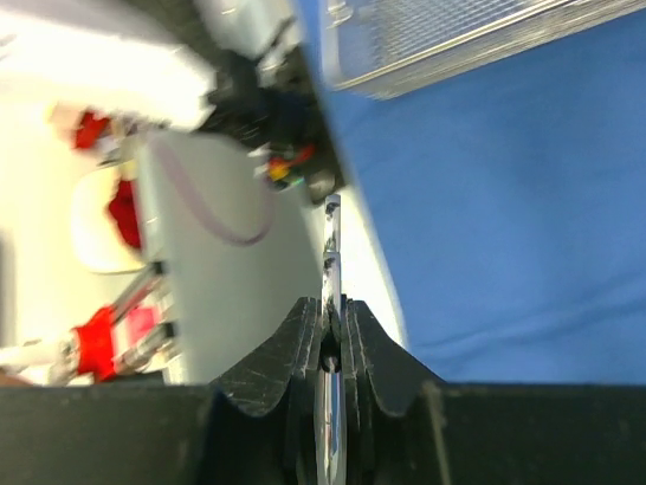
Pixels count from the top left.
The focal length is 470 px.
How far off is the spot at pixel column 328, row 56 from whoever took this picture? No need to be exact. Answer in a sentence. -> From the lens, the spot at pixel column 328, row 56 is about 43 centimetres away.
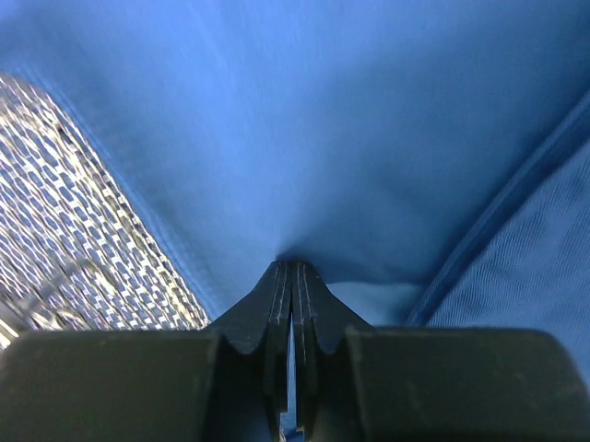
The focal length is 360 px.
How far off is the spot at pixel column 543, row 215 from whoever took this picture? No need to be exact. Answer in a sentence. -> From the lens, the spot at pixel column 543, row 215 is about 13 centimetres away.
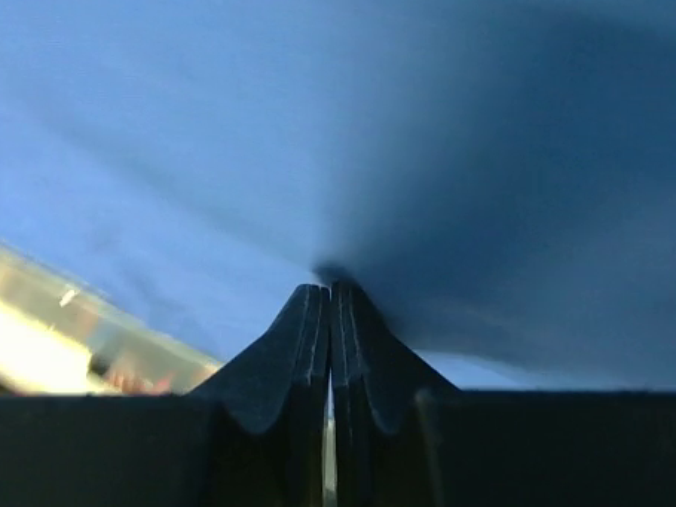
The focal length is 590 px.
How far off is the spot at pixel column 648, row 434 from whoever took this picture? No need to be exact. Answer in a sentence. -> From the lens, the spot at pixel column 648, row 434 is about 3 centimetres away.
